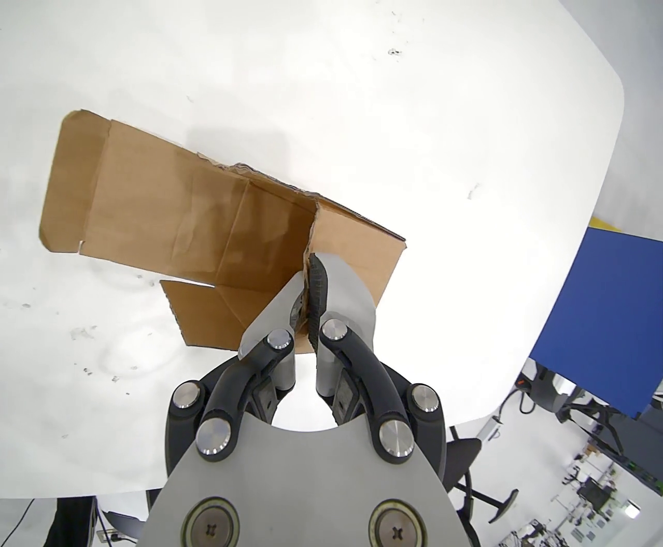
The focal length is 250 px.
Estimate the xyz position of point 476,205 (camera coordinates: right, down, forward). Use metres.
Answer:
(0.161, -0.076, 0.285)

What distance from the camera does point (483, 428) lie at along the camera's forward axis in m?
2.24

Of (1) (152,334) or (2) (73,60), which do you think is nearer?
(2) (73,60)

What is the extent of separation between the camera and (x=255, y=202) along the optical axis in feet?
0.61

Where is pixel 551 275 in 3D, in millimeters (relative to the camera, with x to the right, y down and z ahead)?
(359, 5, 409)

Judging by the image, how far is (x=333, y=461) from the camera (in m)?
0.05

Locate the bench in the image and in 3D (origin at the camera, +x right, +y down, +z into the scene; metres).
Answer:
(362, 77), at (0.023, -0.153, 0.188)

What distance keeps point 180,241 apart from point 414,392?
16.8cm

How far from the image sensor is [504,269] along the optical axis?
348mm

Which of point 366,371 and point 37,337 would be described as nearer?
point 366,371

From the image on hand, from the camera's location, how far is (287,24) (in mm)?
156

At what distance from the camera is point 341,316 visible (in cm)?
8.9

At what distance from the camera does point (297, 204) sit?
194 mm

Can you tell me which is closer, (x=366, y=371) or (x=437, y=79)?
(x=366, y=371)

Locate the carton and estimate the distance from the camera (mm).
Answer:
(170,218), 158 mm

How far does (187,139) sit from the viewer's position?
0.512 ft

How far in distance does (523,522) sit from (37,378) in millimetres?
7238

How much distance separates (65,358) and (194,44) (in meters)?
0.24

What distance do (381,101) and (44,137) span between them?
232mm
